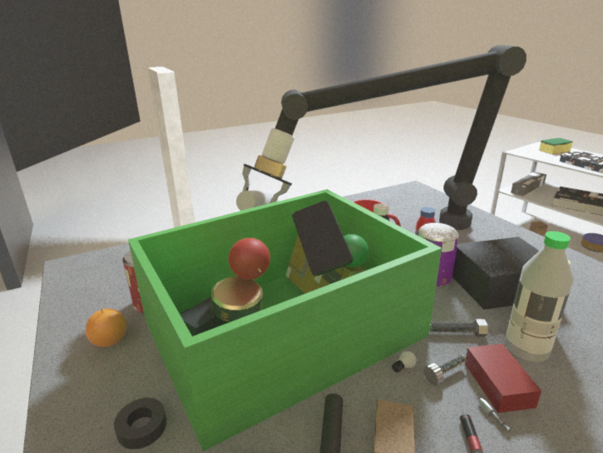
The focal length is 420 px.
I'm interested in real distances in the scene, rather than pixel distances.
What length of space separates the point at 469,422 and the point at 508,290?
303mm

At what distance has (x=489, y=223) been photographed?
109.6 centimetres

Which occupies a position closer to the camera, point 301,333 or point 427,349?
point 301,333

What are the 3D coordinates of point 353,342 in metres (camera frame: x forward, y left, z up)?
(0.611, -0.074, -0.168)

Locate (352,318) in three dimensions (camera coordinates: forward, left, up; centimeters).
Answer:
(58.9, -7.1, -12.9)

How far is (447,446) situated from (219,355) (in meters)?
0.31

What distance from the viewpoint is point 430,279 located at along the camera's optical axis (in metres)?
0.66

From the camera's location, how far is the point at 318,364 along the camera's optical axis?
58.7 cm

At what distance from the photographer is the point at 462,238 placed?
1025mm

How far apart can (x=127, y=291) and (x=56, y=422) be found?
12.20 inches

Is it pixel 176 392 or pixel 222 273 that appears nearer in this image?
pixel 176 392

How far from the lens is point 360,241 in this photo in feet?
2.30

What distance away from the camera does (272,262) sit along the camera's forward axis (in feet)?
2.78

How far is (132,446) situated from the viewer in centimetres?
53.0

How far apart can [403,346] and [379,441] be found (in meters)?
0.20

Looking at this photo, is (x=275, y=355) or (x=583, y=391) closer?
(x=275, y=355)

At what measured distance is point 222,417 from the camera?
1.720 feet
